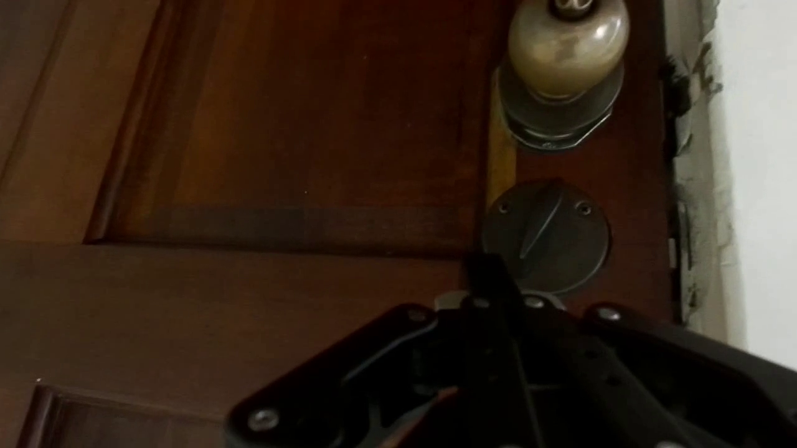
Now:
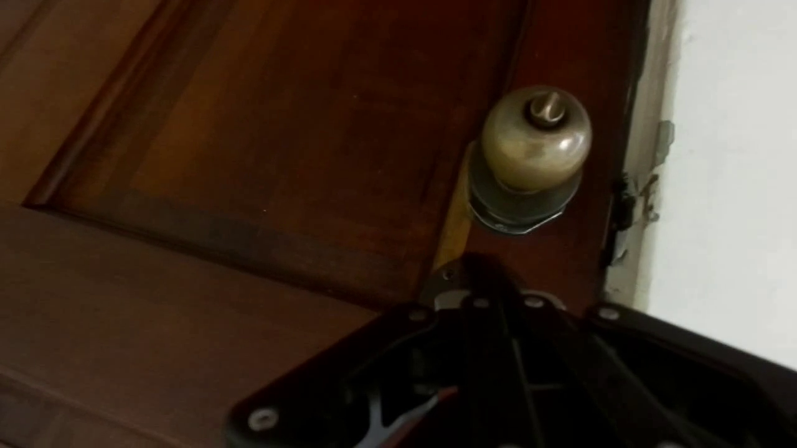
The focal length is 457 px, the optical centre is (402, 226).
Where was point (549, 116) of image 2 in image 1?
[578, 3]
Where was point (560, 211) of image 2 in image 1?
[609, 112]
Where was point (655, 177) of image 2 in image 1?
[707, 45]
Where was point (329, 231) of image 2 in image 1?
[373, 196]
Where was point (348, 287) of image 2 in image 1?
[406, 245]
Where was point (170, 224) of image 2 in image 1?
[221, 228]
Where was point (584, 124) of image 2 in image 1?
[617, 4]
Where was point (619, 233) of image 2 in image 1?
[678, 119]
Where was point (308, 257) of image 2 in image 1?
[359, 227]
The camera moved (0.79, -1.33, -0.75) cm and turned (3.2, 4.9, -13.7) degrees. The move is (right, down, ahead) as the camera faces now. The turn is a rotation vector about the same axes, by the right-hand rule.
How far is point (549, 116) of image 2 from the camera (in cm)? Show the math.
Same point in image 1: (578, 3)
Lens distortion: small
Corrected for the turn = (578, 3) rotated by (-3.2, -4.9, 13.7) degrees = (573, 81)
Parallax in y = 81 − 116 = -35 px
Pixels from centre = 81 − 226 = -145 px
Depth = (focal length × move down − pixels from centre × move ahead) / parallax = (457 × (-1.33) − (-145) × (-0.75)) / (-35) = (-607.81 − 108.75) / (-35) = -716.56 / (-35) = 20.5 cm
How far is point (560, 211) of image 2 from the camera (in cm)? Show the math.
Same point in image 1: (609, 112)
Lens distortion: small
Corrected for the turn = (609, 112) rotated by (-3.2, -4.9, 13.7) degrees = (579, 187)
Parallax in y = 187 − 211 = -24 px
Pixels from centre = 187 − 226 = -39 px
Depth = (focal length × move down − pixels from centre × move ahead) / parallax = (457 × (-1.33) − (-39) × (-0.75)) / (-24) = (-607.81 − 29.25) / (-24) = -637.06 / (-24) = 26.5 cm
